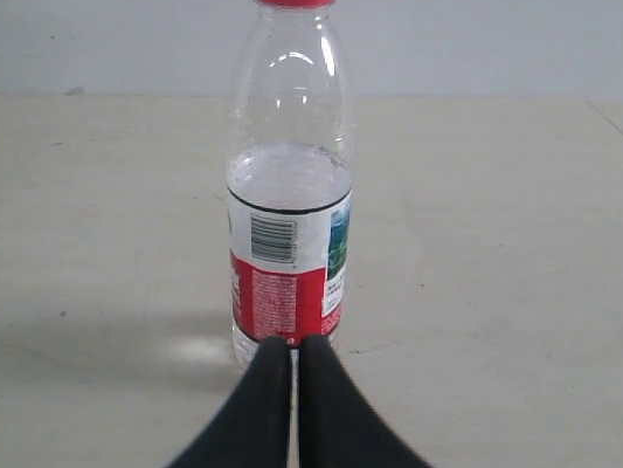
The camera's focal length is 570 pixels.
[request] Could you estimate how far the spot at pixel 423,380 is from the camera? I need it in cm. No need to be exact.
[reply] The camera is 35 cm from the spot at pixel 423,380.
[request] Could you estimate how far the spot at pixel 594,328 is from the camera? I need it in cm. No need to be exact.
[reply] The camera is 39 cm from the spot at pixel 594,328.
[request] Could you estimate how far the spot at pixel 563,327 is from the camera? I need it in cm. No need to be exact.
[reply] The camera is 39 cm from the spot at pixel 563,327.
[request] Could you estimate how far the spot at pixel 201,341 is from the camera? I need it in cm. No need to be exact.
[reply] The camera is 37 cm from the spot at pixel 201,341.
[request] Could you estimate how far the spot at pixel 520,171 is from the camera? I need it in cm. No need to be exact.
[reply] The camera is 56 cm from the spot at pixel 520,171.
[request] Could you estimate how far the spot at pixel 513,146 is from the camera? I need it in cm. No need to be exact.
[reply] The camera is 60 cm from the spot at pixel 513,146.
